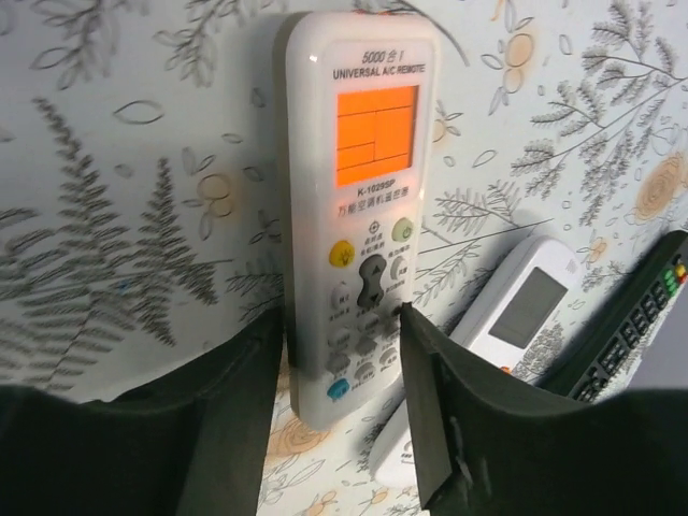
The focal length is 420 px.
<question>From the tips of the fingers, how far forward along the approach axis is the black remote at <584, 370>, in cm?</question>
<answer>4.0 cm</answer>
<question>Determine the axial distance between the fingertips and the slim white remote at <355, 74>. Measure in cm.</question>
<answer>1.5 cm</answer>
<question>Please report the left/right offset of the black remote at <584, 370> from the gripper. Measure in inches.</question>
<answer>6.1 in to the right</answer>
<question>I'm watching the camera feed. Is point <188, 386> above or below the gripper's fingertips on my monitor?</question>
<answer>below</answer>
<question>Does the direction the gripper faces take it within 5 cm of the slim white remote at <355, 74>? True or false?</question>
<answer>false</answer>
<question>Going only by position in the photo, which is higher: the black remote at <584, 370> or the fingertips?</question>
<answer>the fingertips</answer>
